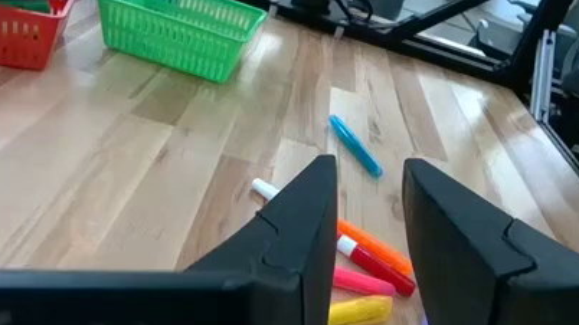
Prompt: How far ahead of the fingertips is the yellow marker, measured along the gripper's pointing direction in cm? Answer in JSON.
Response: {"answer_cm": 12.1}

